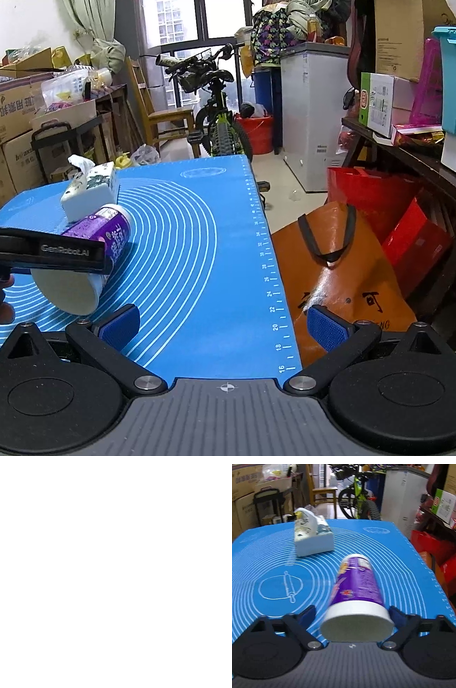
Of the white tissue box seen at (312, 538) and the purple-and-white paper cup seen at (357, 591), the lower depth value goes to the purple-and-white paper cup.
From the viewpoint of this photo, the bicycle seen at (359, 498) is 82.9 cm away.
The distance of the white tissue box seen at (312, 538) from the point at (454, 639) is about 28.2 cm.
